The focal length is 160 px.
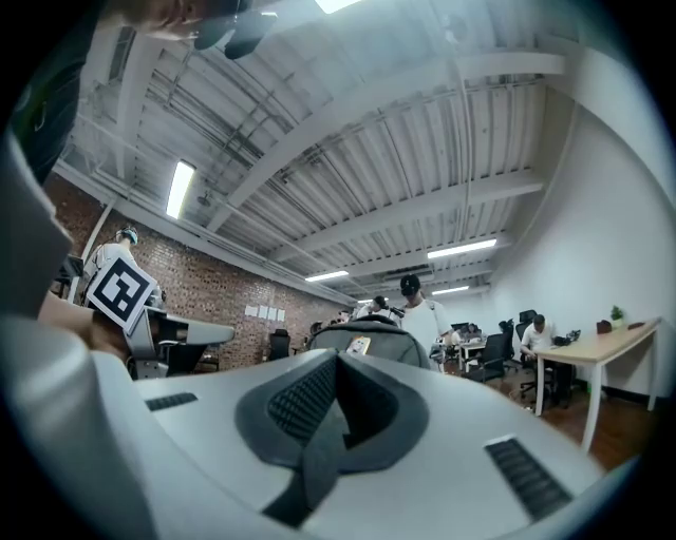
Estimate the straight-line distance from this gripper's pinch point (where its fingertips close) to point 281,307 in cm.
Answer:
438.3

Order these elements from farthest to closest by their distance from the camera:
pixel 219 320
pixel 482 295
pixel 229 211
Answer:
pixel 482 295 → pixel 219 320 → pixel 229 211

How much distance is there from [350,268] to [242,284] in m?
2.75

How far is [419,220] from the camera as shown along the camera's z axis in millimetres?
2562

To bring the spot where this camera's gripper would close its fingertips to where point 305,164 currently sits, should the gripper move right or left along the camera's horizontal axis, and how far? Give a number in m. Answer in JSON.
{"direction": "left", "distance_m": 0.357}

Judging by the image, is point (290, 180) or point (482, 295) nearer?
point (290, 180)

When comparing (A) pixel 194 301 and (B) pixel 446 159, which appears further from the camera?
(A) pixel 194 301

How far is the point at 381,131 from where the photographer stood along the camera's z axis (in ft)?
4.34

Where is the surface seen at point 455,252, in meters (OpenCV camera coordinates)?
(1.978, -0.265, 2.272)

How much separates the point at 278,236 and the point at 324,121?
194.1 centimetres

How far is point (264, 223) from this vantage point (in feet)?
9.32

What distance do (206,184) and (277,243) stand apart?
1866 millimetres

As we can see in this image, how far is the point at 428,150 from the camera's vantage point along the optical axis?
1.43 meters

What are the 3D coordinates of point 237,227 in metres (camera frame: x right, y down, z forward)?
(-2.023, -0.851, 2.932)

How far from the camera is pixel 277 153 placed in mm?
1344

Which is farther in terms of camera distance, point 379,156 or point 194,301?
point 194,301

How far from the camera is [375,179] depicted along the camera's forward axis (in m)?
1.91

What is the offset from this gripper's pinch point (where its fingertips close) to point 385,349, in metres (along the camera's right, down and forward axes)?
(0.100, 0.100, 0.170)

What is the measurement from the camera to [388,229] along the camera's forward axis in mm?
2863

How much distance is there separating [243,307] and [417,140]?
419.8 centimetres

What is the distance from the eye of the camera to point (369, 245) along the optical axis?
11.160 feet

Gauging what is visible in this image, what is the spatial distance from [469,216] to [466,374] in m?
2.59

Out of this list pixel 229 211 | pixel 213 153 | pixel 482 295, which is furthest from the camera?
pixel 482 295

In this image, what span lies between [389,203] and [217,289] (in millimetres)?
3616

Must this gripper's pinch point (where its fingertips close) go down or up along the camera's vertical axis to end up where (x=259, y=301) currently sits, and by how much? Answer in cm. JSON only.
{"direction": "down", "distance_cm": 73.7}

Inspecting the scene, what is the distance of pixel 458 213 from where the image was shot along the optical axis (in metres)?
2.25

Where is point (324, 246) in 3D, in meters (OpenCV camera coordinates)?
(-0.205, -0.419, 2.957)
